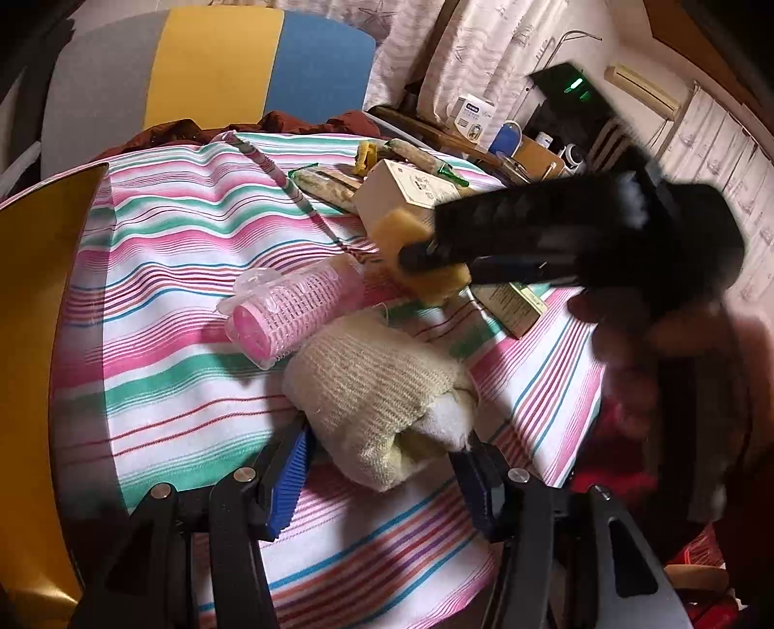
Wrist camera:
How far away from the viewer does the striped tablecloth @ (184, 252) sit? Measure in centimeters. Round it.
16 cm
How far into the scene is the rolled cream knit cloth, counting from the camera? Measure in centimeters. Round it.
9 cm
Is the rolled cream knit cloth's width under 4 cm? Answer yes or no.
No
